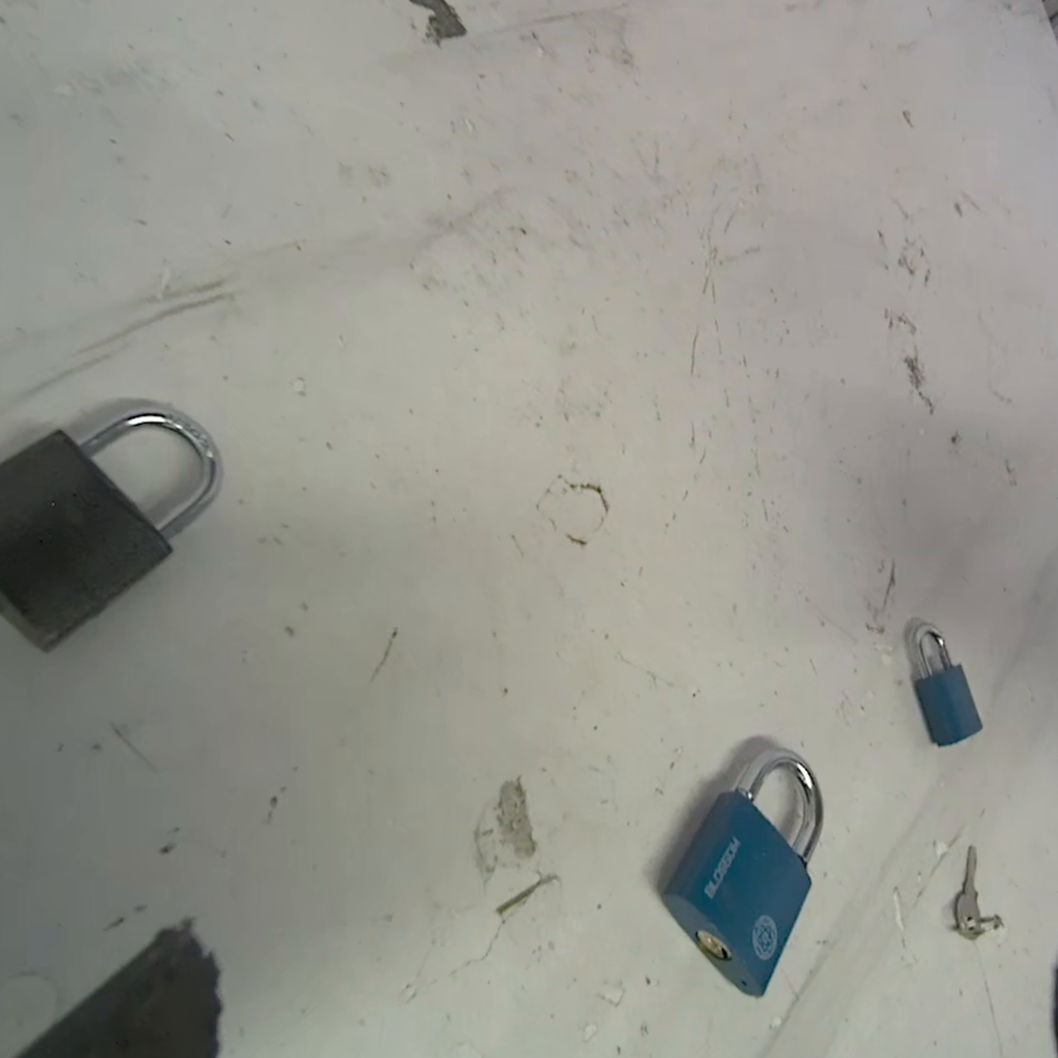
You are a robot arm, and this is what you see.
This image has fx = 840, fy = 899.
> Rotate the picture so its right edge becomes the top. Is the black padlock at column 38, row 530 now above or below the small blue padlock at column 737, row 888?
below
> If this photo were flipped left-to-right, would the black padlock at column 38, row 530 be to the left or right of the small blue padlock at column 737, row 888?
right
